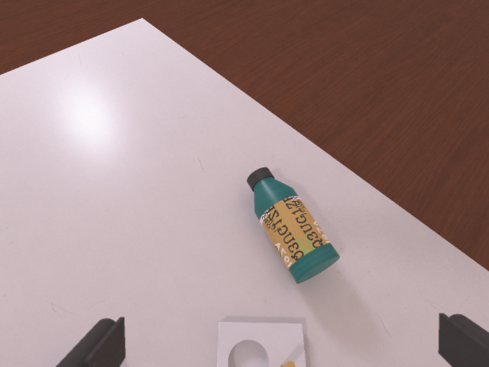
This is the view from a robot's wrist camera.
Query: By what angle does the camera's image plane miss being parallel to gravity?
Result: ~56 degrees
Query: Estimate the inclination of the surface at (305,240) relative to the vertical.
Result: ~76 degrees
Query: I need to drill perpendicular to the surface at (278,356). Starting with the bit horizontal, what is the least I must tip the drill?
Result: ~90 degrees
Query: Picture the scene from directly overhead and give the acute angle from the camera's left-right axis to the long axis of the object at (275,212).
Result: ~62 degrees
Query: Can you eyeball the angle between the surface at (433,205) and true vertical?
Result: ~90 degrees
